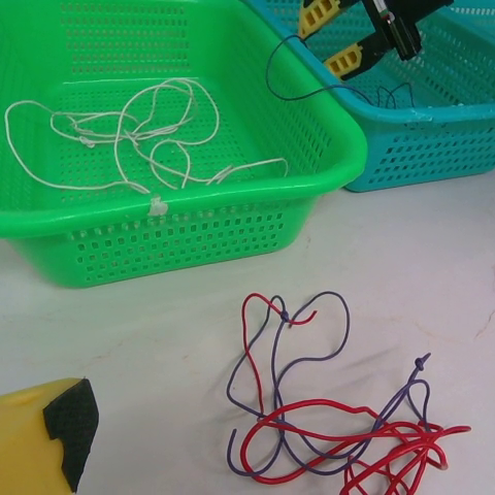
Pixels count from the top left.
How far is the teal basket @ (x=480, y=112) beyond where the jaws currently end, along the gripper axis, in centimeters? approximately 27.0 centimeters
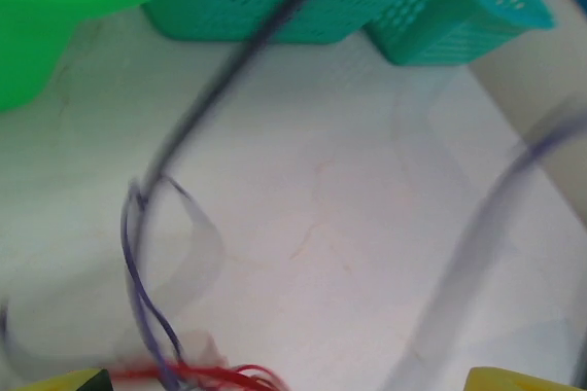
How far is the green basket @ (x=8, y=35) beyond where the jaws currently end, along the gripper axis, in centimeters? approximately 8.0 centimeters
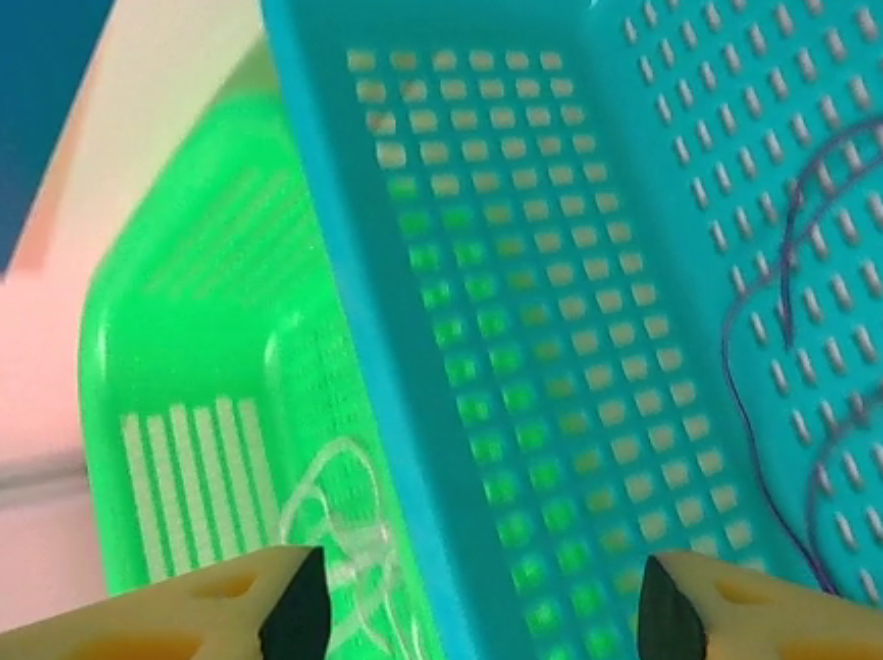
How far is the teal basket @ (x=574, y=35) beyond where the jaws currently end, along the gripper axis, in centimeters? approximately 20.8 centimeters
